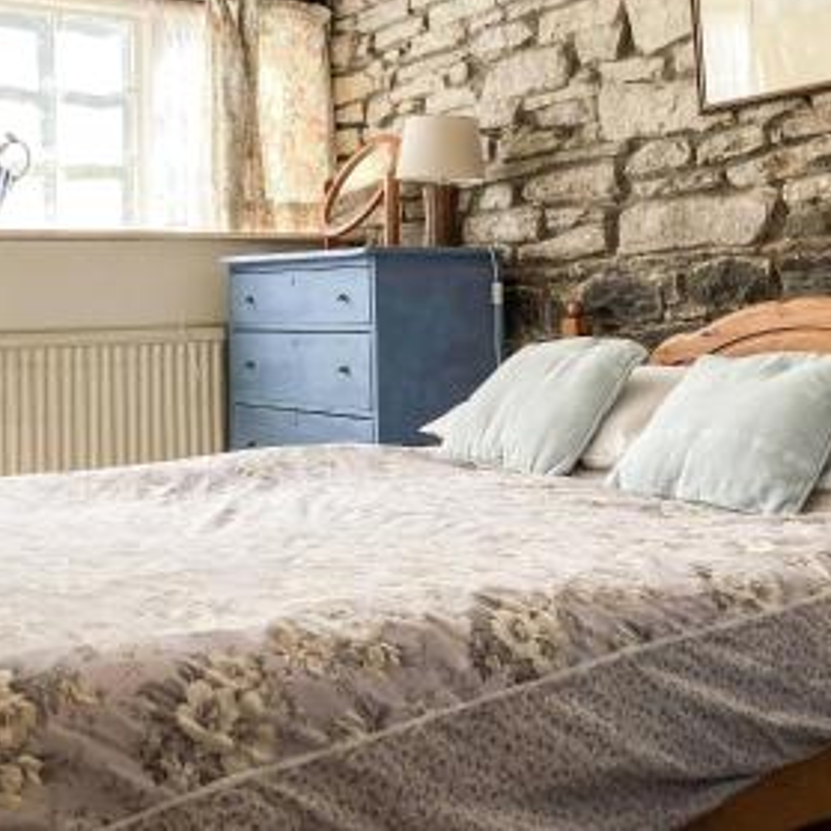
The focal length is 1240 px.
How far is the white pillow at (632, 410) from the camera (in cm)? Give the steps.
Endpoints: (665, 365), (584, 470)
Physical size ≈ 29.3 cm
Size in the image = √((665 − 584)² + (470 − 365)²) = 133 px
Depth = focal length × physical size ÷ size in the image = 1240 × 29.3 ÷ 133 = 273.2 cm
